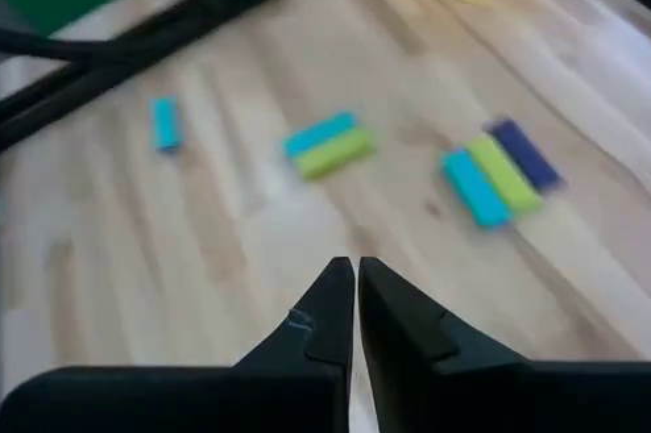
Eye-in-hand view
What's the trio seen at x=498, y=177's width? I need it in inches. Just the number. 3.1
